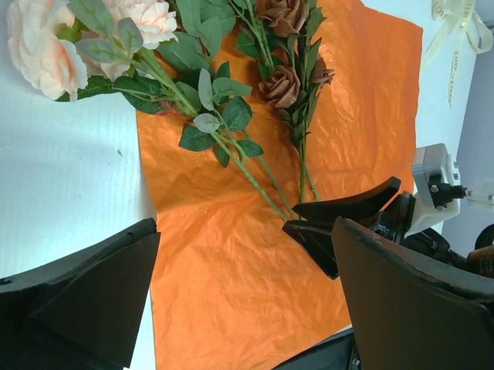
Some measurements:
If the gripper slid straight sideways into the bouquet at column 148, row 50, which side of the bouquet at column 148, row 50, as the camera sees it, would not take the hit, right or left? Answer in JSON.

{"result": "left"}

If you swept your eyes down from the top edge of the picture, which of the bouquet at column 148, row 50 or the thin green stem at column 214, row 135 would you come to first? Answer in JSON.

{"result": "the bouquet"}

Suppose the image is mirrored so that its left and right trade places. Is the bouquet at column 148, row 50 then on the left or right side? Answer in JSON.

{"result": "right"}

